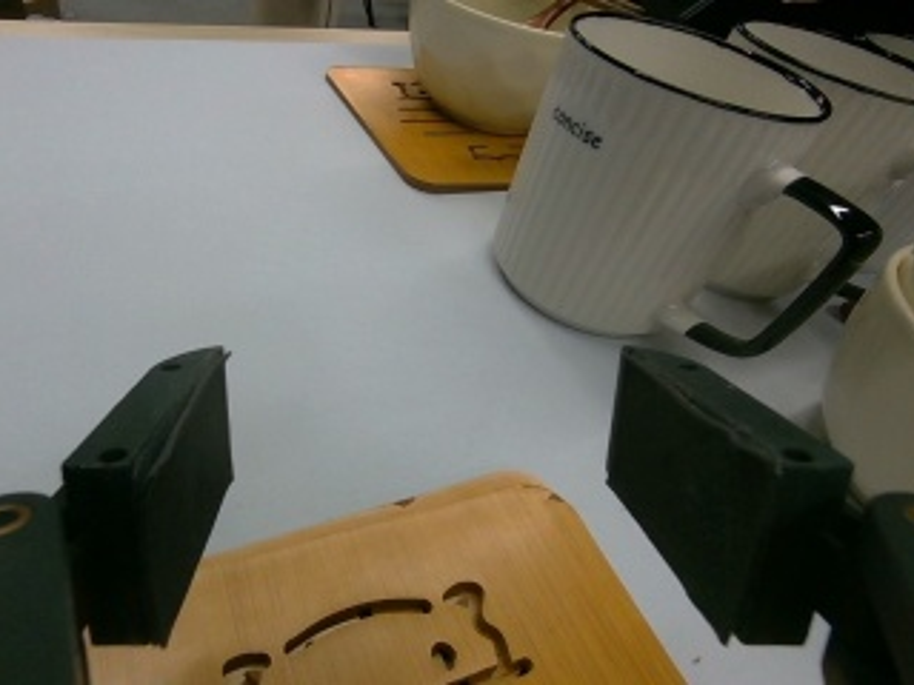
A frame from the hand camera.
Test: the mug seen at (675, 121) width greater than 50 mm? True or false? true
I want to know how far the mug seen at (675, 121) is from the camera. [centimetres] 18.4
